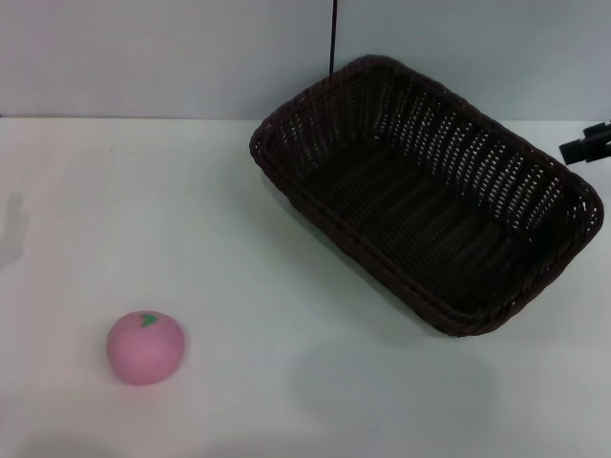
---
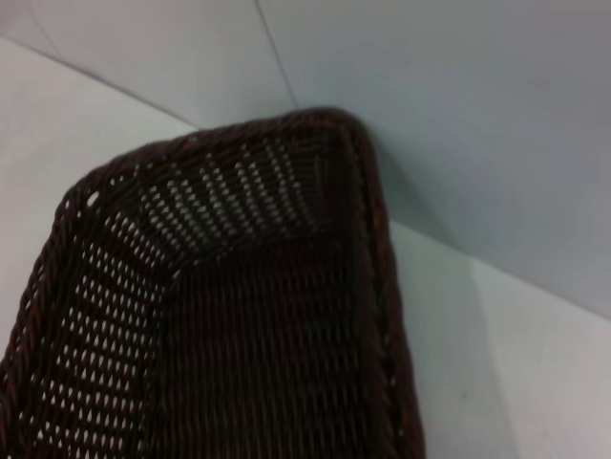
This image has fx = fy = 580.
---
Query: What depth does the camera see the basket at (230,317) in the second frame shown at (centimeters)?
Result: around 38.7 centimetres
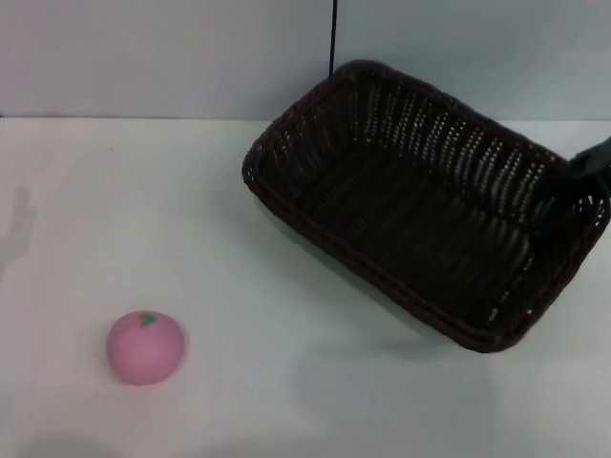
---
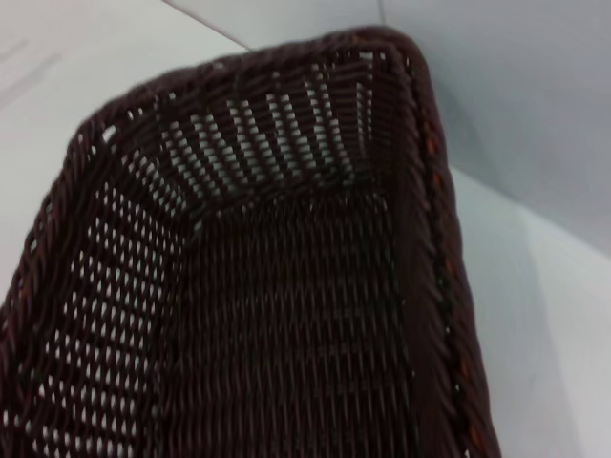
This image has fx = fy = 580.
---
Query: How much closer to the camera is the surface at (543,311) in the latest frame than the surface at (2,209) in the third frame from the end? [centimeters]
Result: 19.2 centimetres
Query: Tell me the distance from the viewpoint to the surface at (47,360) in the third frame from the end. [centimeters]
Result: around 32.6 centimetres
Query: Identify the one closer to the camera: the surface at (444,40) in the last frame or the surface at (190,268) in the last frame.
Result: the surface at (444,40) in the last frame
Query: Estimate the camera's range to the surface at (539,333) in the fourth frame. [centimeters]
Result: around 30.7 centimetres
